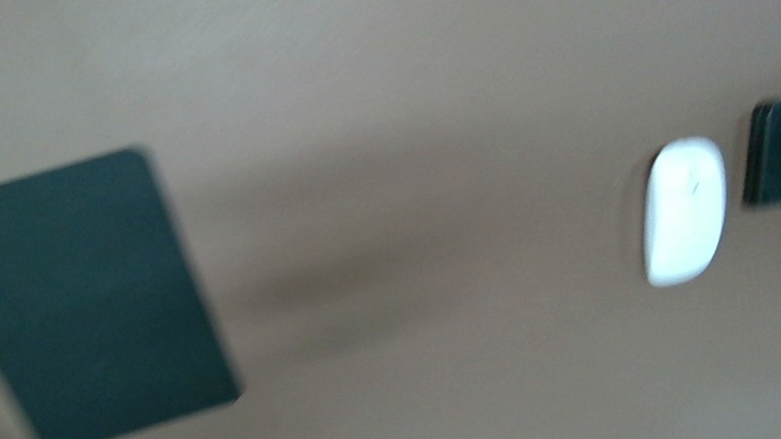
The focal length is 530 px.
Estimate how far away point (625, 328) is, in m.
0.456
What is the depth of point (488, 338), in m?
0.438
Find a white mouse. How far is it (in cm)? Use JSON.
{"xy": [686, 195], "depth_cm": 40.4}
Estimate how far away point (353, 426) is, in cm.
44.6
